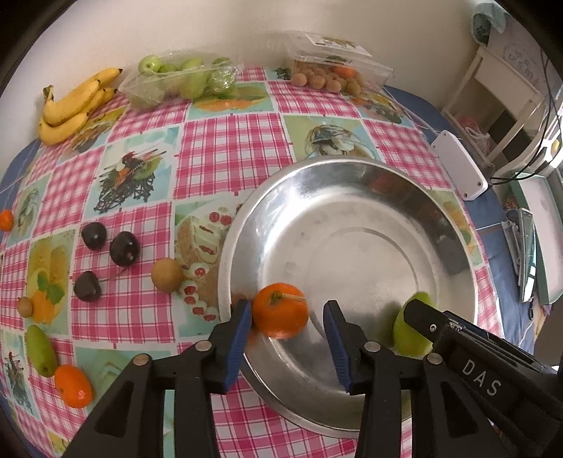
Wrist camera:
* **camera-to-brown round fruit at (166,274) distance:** 5.3 inches
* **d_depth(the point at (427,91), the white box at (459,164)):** 5.3 inches
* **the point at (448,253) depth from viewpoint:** 7.0 inches
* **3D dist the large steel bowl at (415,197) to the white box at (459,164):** 6.4 inches
